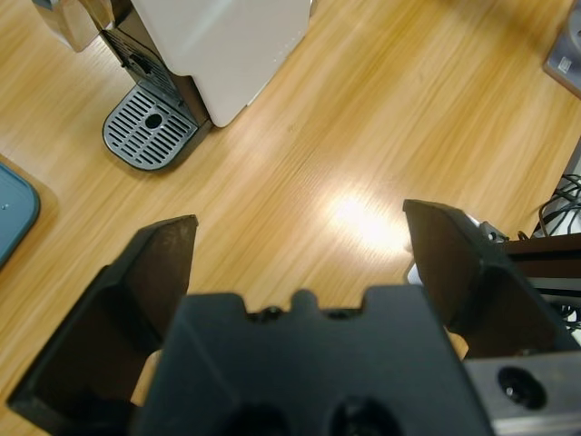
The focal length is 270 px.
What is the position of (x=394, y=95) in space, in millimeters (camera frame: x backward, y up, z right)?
(-347, 180, 126)

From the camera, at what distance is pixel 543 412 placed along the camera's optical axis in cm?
4.2

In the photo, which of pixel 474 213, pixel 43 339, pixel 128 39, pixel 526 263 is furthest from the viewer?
pixel 474 213

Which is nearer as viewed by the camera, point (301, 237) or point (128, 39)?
point (128, 39)

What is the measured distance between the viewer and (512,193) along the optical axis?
13.54 inches

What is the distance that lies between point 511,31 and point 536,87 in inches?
3.62

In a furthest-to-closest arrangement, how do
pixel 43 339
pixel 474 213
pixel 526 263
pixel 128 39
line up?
pixel 474 213 → pixel 43 339 → pixel 526 263 → pixel 128 39

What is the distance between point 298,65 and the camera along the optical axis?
1.119 ft

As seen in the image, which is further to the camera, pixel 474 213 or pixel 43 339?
pixel 474 213

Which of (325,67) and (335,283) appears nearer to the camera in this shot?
(335,283)

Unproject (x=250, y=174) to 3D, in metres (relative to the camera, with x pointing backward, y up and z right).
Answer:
(-0.320, 0.072, -0.055)

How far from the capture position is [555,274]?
0.19m

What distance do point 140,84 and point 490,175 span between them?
0.43m

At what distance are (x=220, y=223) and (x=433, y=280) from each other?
0.26m

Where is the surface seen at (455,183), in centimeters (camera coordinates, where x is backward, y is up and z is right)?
(-33.9, 6.6, 20.0)

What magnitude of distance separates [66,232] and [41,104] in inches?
6.30

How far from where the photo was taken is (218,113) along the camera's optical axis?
28.8cm

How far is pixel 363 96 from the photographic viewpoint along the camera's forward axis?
13.52 inches

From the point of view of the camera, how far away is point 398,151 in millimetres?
338

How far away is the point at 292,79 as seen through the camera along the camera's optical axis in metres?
0.34

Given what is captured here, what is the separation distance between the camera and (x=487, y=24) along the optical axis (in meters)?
0.37

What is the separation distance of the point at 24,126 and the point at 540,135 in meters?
0.65

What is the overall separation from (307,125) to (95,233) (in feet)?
0.90
